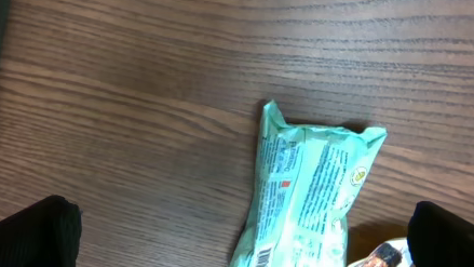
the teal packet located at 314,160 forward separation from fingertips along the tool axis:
10 cm.
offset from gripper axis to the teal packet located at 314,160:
Right 5 cm, down 6 cm.
